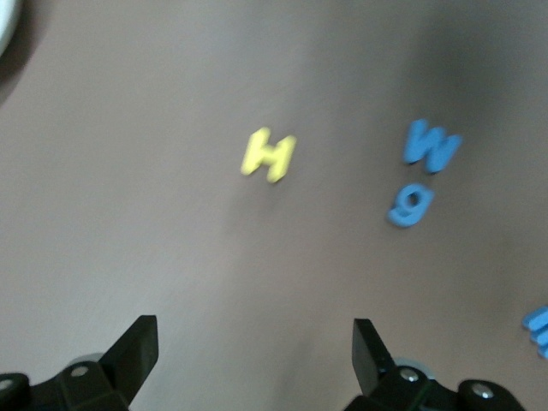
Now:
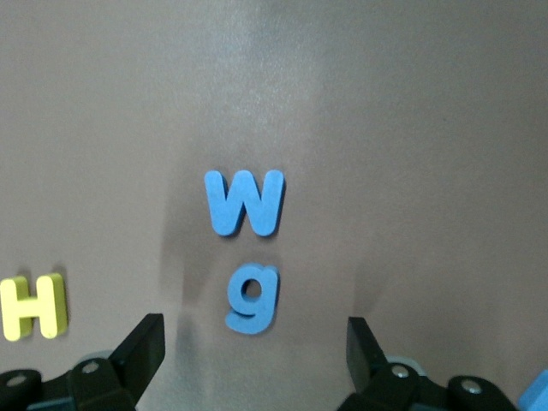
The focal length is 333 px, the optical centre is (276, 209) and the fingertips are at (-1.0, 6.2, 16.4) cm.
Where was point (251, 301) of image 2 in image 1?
[410, 206]
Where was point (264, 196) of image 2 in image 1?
[446, 147]
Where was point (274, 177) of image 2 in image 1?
[456, 139]
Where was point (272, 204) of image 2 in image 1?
[449, 154]
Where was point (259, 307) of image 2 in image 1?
[413, 211]
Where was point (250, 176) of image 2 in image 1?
[443, 132]
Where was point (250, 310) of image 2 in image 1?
[407, 211]
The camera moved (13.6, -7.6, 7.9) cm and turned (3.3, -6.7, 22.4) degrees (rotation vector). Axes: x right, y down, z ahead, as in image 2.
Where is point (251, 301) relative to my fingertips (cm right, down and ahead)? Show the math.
In image 1: (410, 206)
Lens distortion: small
Without the rotation = (410, 206) rotated by (-3.3, 6.7, -22.4) degrees = (448, 164)
Disparity in x = 448 - 251 = 197 px
Pixels from centre = 448 - 276 = 172 px
Depth = (focal length × move right - pixels from centre × move ahead) / disparity = (333 × 13.6 - 172 × 7.9) / 197 = (4528.8 - 1358.8) / 197 = 3170 / 197 = 16.1 cm
Right of the camera = (x - centre x) × depth / focal length = (251 - 276) × 16.1 / 333 = -1.2 cm
Down from the camera = (y - centre y) × depth / focal length = (301 - 209) × 16.1 / 333 = 4.4 cm
Offset = (right, down, depth) - fingertips = (-1.2, 4.4, 16.1) - (-1.0, 6.2, 16.4) = (-0.2, -1.8, -0.3) cm
If I closed now, would that point be between the fingertips? maybe
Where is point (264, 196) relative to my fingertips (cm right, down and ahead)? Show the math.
In image 1: (446, 147)
Lens distortion: small
Without the rotation = (446, 147) rotated by (-3.3, 6.7, -22.4) degrees = (459, 92)
Disparity in x = 459 - 264 = 195 px
Pixels from centre = 459 - 276 = 183 px
Depth = (focal length × move right - pixels from centre × move ahead) / disparity = (333 × 13.6 - 183 × 7.9) / 195 = (4528.8 - 1445.7) / 195 = 3083.1 / 195 = 15.8 cm
Right of the camera = (x - centre x) × depth / focal length = (264 - 276) × 15.8 / 333 = -0.6 cm
Down from the camera = (y - centre y) × depth / focal length = (196 - 209) × 15.8 / 333 = -0.6 cm
Offset = (right, down, depth) - fingertips = (-0.6, -0.6, 15.8) - (-1.0, 6.2, 16.4) = (0.4, -6.8, -0.6) cm
If I closed now, would that point be between the fingertips? no
